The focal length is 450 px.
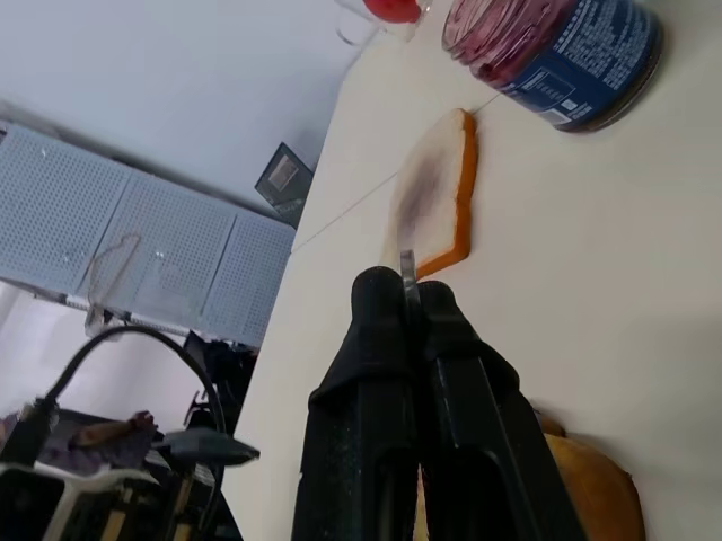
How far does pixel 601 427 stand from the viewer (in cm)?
15.2

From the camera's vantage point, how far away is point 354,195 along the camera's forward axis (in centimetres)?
53.0

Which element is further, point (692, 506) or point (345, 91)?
point (345, 91)

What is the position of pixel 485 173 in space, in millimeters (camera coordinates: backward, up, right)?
(-281, 62, 83)

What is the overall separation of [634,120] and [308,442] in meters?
0.197

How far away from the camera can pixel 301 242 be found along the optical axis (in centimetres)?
69.5

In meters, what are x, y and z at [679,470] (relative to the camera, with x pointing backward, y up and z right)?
(-0.127, -0.058, 0.094)

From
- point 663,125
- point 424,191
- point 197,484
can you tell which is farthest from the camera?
point 424,191

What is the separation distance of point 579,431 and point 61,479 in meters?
0.226

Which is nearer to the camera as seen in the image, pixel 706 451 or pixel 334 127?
pixel 706 451

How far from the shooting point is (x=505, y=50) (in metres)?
0.176

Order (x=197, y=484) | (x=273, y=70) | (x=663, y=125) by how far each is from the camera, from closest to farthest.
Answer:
1. (x=663, y=125)
2. (x=197, y=484)
3. (x=273, y=70)

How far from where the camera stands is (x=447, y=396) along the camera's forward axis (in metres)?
0.062

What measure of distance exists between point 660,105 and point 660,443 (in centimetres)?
13.1

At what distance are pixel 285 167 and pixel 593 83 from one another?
103.6 cm

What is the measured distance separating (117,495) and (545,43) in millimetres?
287

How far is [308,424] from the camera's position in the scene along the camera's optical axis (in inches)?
2.56

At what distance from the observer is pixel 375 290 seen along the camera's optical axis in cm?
8.9

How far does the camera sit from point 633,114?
0.615 feet

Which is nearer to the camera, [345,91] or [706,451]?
[706,451]

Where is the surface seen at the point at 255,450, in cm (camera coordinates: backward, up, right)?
(-20.9, -8.5, -4.7)

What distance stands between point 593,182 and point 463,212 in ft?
0.296

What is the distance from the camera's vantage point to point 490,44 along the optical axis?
17.7 centimetres
